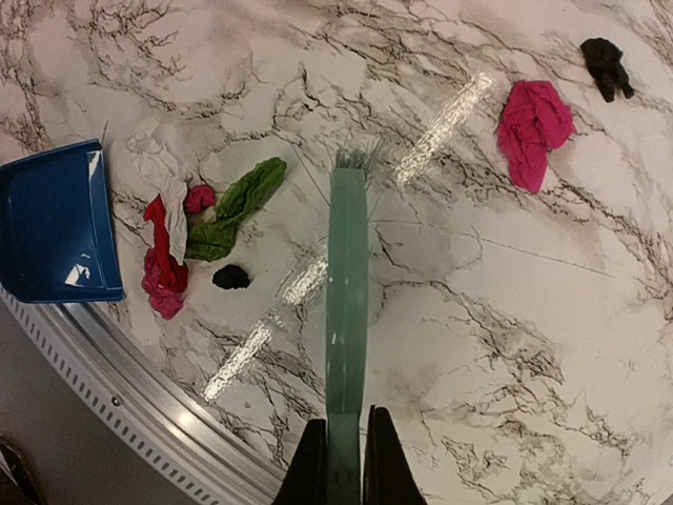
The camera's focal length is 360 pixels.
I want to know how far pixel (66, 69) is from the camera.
23.9 centimetres
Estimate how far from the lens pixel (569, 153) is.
19.5 centimetres
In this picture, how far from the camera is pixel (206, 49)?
21.9 centimetres
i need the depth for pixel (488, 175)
20.6 centimetres
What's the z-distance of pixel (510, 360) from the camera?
22.4 centimetres
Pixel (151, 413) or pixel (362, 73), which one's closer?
pixel (362, 73)
